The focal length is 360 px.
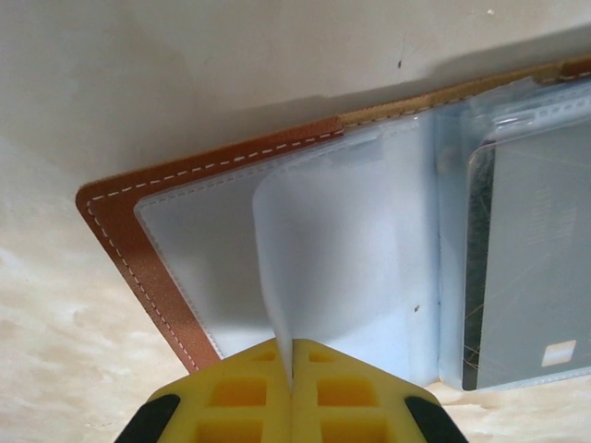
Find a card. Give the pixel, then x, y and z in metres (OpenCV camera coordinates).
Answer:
(536, 268), at (0.059, 0.010, 0.087)

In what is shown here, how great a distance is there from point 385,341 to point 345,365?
44mm

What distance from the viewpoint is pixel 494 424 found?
156 mm

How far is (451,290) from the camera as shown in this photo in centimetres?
9.8

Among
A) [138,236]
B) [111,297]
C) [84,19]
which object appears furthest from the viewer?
[111,297]

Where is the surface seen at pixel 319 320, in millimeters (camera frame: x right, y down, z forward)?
(9, 28, 106)

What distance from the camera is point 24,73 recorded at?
0.072 m

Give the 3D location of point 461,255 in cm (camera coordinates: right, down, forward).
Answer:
(4.1, 0.7, 8.7)

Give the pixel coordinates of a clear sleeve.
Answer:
(342,250)

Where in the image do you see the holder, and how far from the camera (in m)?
[121, 232], 0.088 m

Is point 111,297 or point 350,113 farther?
point 111,297

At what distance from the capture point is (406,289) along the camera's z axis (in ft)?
0.339

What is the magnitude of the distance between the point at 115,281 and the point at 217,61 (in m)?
0.070

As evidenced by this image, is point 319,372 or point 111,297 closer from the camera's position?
point 319,372

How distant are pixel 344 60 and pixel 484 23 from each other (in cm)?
2.7

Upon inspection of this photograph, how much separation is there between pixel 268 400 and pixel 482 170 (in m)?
0.060

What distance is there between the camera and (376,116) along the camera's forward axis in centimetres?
7.6

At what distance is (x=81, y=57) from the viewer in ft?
0.232

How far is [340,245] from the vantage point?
0.304ft

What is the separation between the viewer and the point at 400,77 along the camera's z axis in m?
0.073
